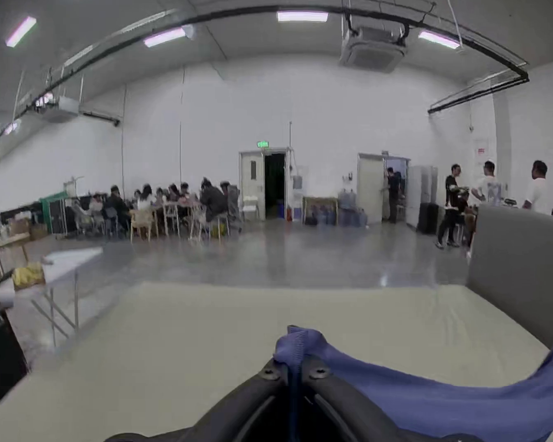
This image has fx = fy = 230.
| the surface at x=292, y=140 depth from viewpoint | 6.739 m |
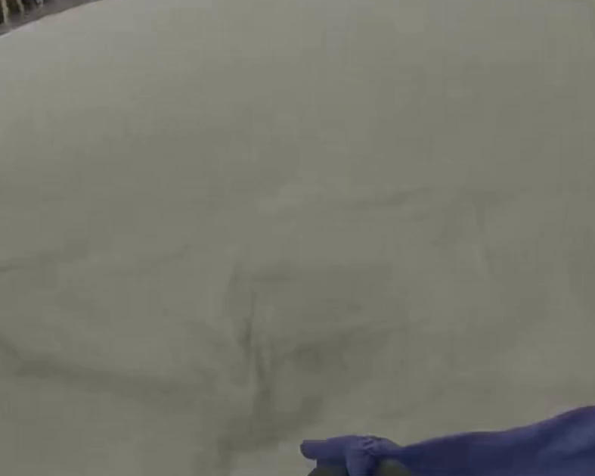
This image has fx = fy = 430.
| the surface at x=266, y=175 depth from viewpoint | 0.356 m |
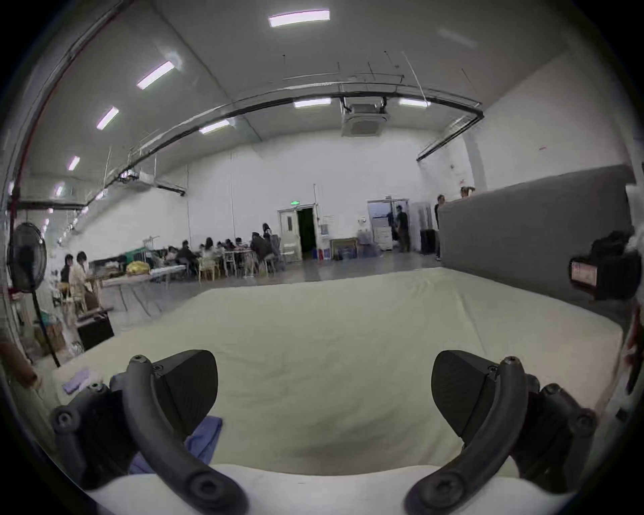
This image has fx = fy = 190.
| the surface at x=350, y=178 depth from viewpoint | 7.002 m |
